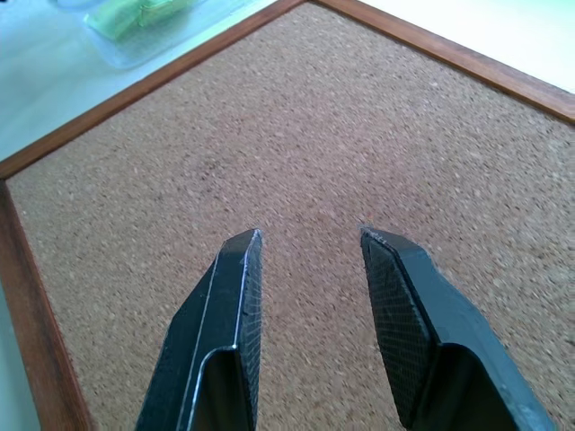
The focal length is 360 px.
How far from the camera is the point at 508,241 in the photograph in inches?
5.95

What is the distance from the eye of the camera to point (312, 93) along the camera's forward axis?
0.224 metres

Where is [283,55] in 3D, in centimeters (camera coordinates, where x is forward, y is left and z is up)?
(25.1, -0.1, 11.5)

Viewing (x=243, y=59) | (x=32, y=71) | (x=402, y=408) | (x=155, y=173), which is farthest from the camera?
(x=32, y=71)

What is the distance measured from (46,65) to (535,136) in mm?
374

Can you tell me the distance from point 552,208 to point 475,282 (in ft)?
0.173

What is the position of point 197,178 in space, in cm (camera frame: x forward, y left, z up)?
(20.2, 4.9, 2.1)

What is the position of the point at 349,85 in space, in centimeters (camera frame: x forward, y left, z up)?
(22.2, -4.3, 8.2)

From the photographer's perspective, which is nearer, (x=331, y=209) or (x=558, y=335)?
(x=558, y=335)

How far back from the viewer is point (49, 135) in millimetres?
249

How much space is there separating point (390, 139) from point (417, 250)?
0.424ft

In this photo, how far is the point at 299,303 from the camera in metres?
0.154

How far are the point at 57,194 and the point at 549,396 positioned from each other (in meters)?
0.261

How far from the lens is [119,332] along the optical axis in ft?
0.527

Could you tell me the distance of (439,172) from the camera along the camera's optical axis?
0.177m

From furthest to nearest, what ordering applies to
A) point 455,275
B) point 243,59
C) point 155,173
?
1. point 243,59
2. point 155,173
3. point 455,275

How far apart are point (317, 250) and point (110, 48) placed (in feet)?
0.869

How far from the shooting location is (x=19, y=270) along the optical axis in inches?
7.35

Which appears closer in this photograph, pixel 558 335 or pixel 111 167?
pixel 558 335

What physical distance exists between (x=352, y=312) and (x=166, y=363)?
0.105 m

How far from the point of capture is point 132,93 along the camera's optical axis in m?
0.256

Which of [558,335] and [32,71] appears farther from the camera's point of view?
[32,71]

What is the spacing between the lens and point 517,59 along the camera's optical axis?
0.680ft
